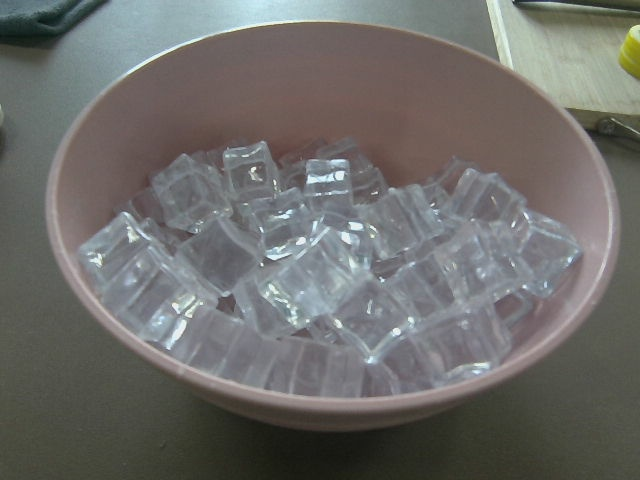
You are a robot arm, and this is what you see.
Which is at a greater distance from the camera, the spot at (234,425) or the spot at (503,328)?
spot at (234,425)
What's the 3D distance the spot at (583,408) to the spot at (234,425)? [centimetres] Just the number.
16.0
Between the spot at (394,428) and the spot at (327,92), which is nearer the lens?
spot at (394,428)
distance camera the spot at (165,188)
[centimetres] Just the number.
18.9
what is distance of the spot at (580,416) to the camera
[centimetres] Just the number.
21.3
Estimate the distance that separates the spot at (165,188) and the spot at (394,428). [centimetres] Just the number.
14.3
